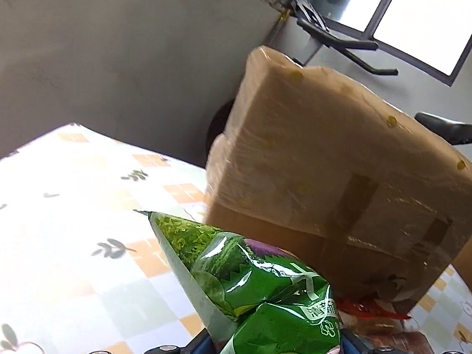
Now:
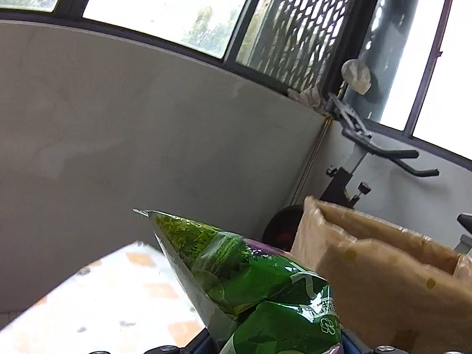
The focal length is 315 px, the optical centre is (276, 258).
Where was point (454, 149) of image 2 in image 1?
[417, 55]
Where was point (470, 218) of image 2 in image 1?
[428, 117]
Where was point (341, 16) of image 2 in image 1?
out of view
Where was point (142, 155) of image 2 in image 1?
[83, 48]
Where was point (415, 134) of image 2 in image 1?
[376, 36]
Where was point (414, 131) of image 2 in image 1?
[375, 33]
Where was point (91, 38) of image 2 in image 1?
out of view
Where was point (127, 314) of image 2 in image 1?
[51, 187]
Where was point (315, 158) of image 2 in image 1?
hidden
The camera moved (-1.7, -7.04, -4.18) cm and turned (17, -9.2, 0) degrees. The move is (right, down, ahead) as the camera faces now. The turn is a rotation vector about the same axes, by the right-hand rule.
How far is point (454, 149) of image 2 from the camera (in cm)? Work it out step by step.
In image 1: (417, 55)
Lens distortion: too large to triangulate
Depth by eye ≈ 137.0 cm
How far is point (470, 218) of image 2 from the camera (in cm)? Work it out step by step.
In image 1: (428, 117)
Lens distortion: too large to triangulate
Depth by eye ≈ 98.2 cm
